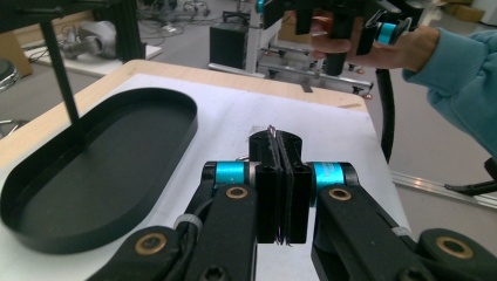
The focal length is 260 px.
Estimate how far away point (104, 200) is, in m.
0.290
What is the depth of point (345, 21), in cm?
28.4
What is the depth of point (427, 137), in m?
1.665
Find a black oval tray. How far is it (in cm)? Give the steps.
Location: (83, 189)
Edges: (18, 238), (196, 107)
Apparent size = √((196 − 18)² + (238 − 107)²) = 221 px
Real size ≈ 27.3 cm
Distance from the camera = focal length × real size ÷ apparent size = 260 × 27.3 ÷ 221 = 32.1 cm
